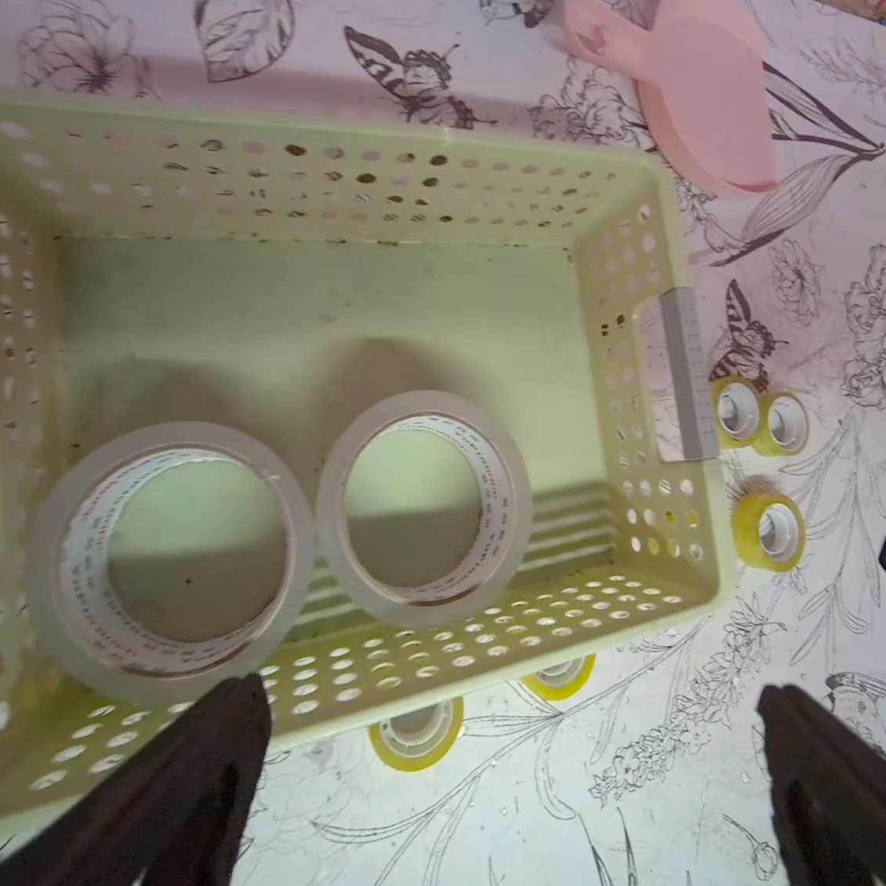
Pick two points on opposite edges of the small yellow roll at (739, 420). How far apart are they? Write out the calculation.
Real span: about 4.6 cm
Edge pixels: (733, 376), (744, 447)
Span in pixels = sqrt((744 - 733)^2 + (447 - 376)^2) = 72 px
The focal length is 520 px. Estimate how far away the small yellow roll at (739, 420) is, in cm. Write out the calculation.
Distance from the camera = focal length * real span / span in pixels = 520 * 4.6 / 72 = 33.2 cm
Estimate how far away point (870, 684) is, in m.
0.385
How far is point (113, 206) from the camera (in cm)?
22.4
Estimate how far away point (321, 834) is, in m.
0.245
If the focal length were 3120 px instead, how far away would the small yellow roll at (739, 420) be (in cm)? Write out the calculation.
Distance from the camera = focal length * real span / span in pixels = 3120 * 4.6 / 72 = 199.3 cm
